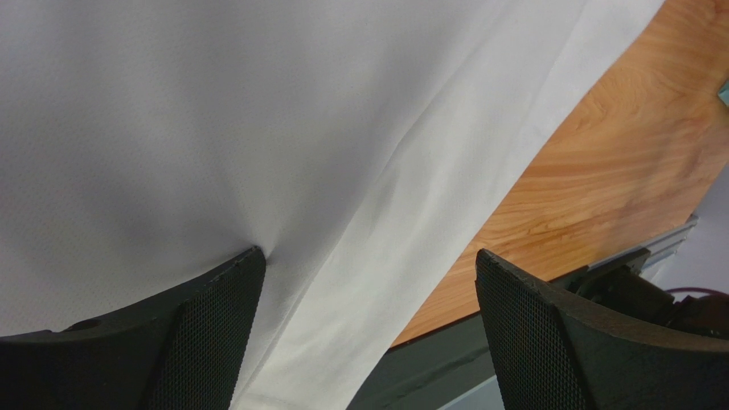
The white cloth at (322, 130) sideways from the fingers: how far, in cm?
1.7 cm to the left
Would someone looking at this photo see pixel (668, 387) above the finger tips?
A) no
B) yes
A)
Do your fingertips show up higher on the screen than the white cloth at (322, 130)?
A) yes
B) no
B)
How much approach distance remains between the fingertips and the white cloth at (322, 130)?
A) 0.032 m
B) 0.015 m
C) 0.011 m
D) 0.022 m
A)
